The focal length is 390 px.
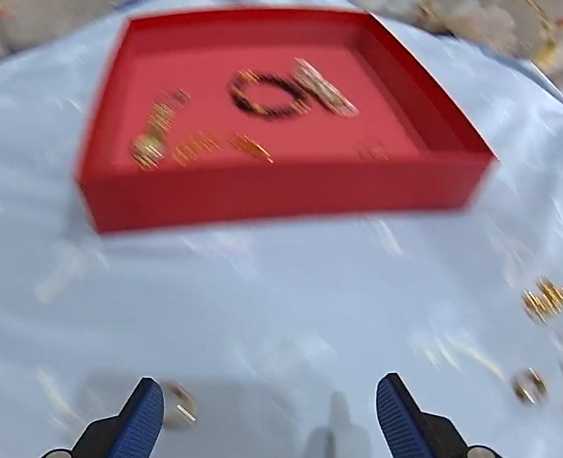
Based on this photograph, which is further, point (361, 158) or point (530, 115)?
point (530, 115)

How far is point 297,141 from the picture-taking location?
277 mm

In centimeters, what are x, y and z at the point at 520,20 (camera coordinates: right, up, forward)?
(35.8, 32.6, 44.6)

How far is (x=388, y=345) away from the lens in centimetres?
17.2

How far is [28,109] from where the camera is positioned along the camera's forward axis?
300 millimetres

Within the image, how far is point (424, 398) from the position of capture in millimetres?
152

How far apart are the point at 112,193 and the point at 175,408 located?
110mm

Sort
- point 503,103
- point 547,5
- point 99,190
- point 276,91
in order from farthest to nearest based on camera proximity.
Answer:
point 547,5 > point 503,103 > point 276,91 > point 99,190

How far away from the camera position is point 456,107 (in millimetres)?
250

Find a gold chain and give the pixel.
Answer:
(546, 300)

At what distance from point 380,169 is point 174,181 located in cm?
10.9

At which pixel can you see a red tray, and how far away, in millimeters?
(280, 189), 207 millimeters

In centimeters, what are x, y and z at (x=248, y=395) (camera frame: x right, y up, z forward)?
(-1.3, -6.7, 14.8)

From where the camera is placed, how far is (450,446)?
0.07 metres

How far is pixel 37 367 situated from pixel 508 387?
0.738 feet

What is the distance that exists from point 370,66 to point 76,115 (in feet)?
0.93

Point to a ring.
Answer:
(179,405)

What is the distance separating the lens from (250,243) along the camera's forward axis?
0.695ft

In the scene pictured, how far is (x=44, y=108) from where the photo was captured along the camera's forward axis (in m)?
0.30

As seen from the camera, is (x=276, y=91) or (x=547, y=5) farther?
(x=547, y=5)
